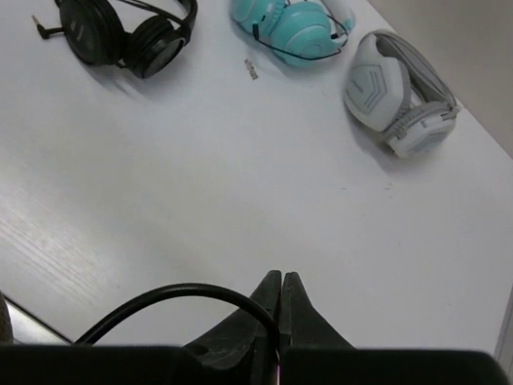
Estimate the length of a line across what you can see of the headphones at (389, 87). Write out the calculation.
Physical size ≈ 17.4 cm
Edge pixels: (356, 54), (442, 140)
Size in pixels = sqrt((442 - 356)^2 + (140 - 54)^2) = 122 px
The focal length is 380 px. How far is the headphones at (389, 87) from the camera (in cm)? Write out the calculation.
Distance = focal length * physical size / size in pixels = 380 * 17.4 / 122 = 54.2 cm
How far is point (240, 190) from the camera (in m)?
0.46
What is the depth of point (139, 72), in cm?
41.0
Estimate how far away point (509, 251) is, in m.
0.68
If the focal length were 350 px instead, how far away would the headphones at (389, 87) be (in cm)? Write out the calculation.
Distance = focal length * physical size / size in pixels = 350 * 17.4 / 122 = 49.9 cm
